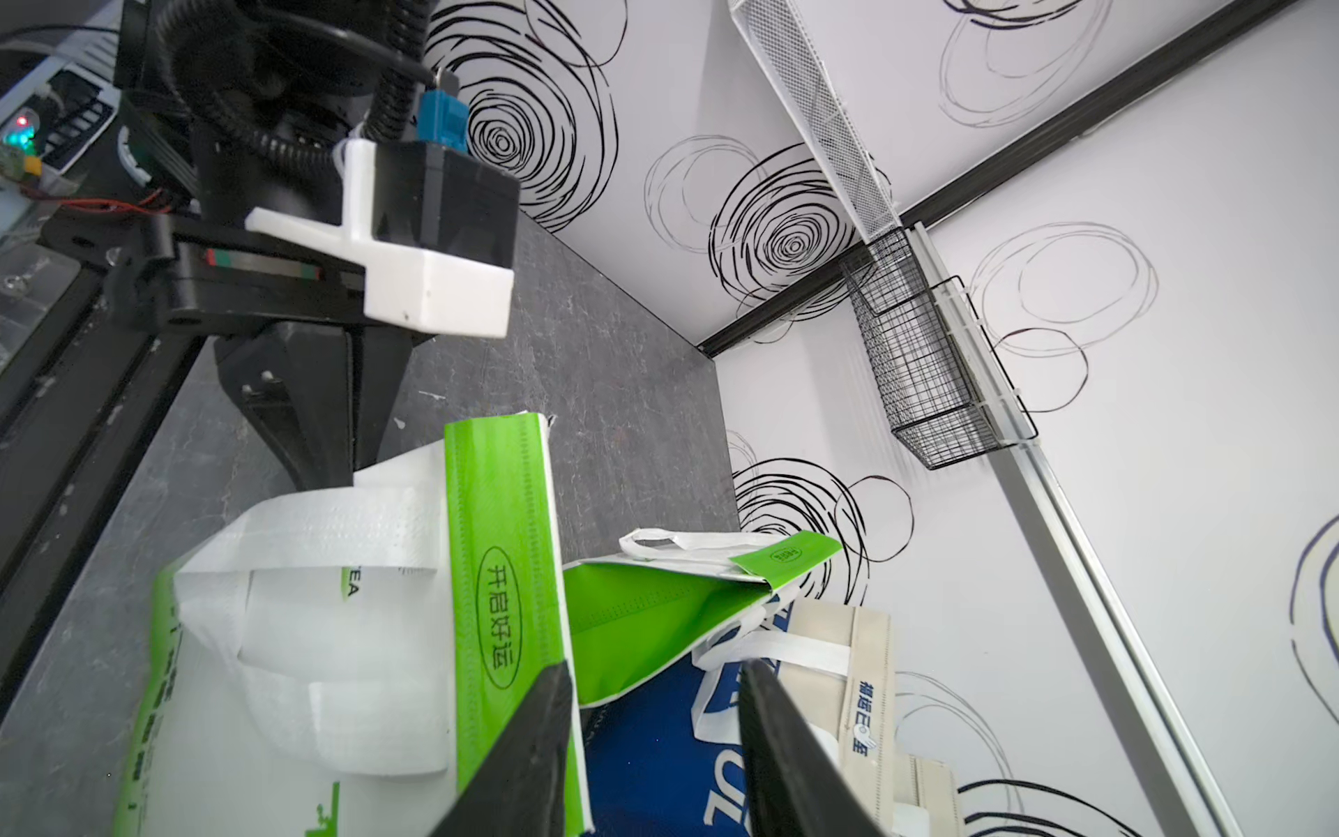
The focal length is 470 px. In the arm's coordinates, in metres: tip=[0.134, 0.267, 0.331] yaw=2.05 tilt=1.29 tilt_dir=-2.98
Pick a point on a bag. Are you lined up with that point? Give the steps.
Bag: pixel (392, 617)
Spot straight below the gripper: (456, 727)
Error right in the image ~ -0.019 m
Error up in the image ~ 0.031 m
Image right, in the arm's axes = (cos(yaw), sin(yaw)) = (cos(2.05), sin(2.05)) = (-0.461, 0.887)
Image up, in the arm's axes = (-sin(yaw), cos(yaw)) = (-0.887, -0.461)
Move = error right * image right + error up * image up = -0.019 * (-0.461, 0.887) + 0.031 * (-0.887, -0.461) = (-0.019, -0.031) m
Target = tip + move = (0.134, 0.267) + (-0.019, -0.031) = (0.115, 0.236) m
Distance to move = sqrt((-0.019)**2 + (-0.031)**2) = 0.036 m
Lined up (within 0.02 m)? 0.036 >= 0.02, so no
